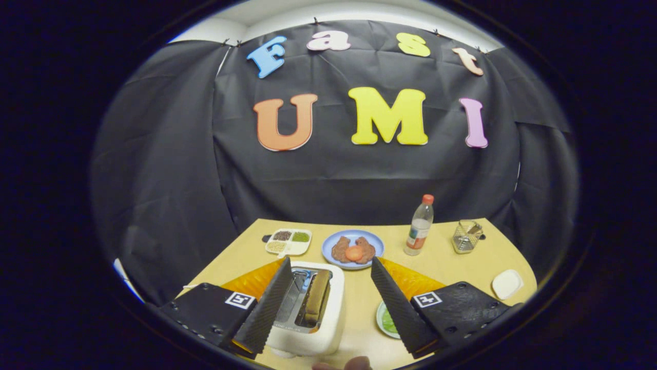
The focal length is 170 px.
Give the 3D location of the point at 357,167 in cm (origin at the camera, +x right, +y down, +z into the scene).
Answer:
(11.1, -10.8, 75.8)

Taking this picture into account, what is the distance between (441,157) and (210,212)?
1231mm

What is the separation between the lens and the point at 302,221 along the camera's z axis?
854 millimetres

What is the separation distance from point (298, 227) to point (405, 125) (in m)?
0.723

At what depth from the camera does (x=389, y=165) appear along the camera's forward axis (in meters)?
0.737

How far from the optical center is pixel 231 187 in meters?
0.804

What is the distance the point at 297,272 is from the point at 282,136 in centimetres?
69.2

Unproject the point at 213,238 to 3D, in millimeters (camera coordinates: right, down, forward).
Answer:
(-669, 324, 699)

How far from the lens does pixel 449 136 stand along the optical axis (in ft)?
2.059

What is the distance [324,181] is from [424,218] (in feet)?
1.641

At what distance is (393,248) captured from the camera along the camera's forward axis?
1.734 ft

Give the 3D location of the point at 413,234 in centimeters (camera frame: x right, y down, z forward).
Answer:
(24.9, 16.6, 45.0)

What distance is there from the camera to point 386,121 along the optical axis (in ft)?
2.221

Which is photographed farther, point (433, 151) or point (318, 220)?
point (318, 220)

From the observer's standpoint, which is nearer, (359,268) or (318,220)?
(359,268)

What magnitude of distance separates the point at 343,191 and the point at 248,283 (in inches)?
28.34

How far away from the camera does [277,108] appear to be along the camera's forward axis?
70.2 cm

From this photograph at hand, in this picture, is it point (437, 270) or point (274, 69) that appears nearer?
point (437, 270)

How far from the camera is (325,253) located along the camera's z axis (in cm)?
50.8

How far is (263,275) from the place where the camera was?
9.9cm

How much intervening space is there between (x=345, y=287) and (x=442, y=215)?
2.310ft
